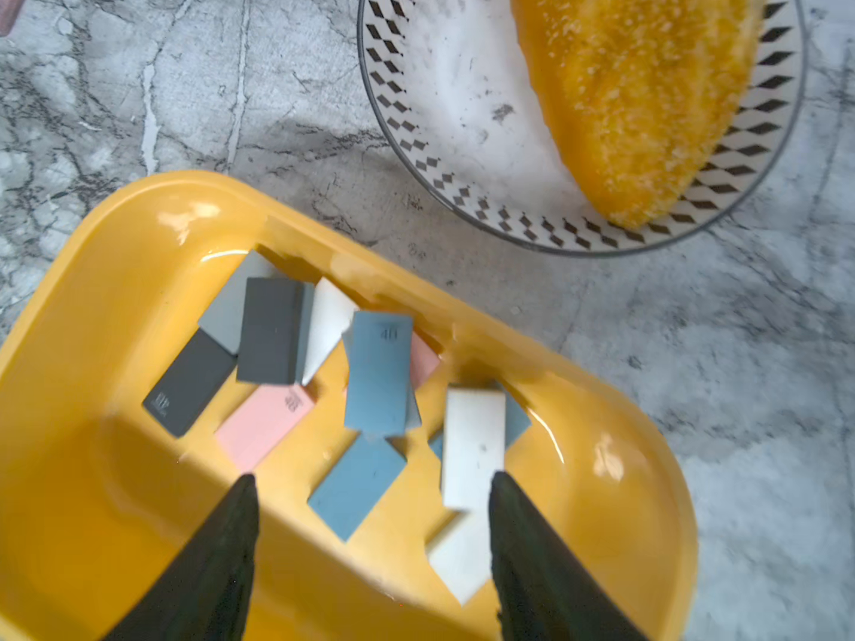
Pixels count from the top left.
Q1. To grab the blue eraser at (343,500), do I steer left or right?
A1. Left.

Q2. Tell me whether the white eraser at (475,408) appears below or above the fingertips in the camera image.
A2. Above.

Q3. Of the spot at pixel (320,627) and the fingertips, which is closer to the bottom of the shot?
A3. The spot at pixel (320,627).

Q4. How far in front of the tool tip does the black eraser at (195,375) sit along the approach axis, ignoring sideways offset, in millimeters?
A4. 93 mm.

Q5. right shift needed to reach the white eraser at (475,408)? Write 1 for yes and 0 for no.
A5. 1

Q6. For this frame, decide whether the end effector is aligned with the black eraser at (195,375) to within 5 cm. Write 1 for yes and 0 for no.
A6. 0

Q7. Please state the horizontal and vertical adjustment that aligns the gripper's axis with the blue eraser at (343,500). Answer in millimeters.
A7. Left 16 mm, then down 83 mm.

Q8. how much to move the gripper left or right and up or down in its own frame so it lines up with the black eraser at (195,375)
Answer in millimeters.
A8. Left 90 mm, then down 43 mm.

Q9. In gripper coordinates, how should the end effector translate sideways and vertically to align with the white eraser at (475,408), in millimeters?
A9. Right 42 mm, then down 38 mm.

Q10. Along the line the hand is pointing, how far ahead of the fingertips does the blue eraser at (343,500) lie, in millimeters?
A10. 60 mm.

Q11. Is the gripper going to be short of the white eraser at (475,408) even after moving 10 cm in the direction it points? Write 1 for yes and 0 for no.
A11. 0

